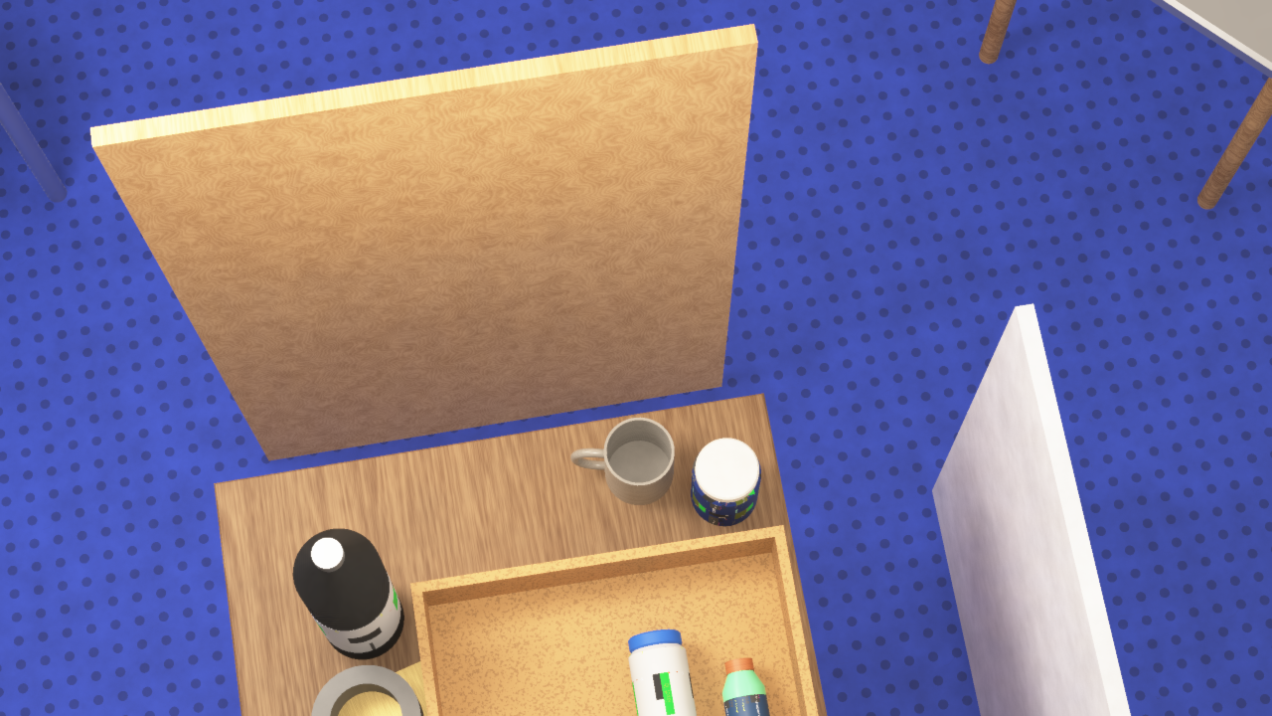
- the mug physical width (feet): 0.3
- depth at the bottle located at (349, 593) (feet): 7.5
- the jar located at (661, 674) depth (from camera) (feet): 8.1
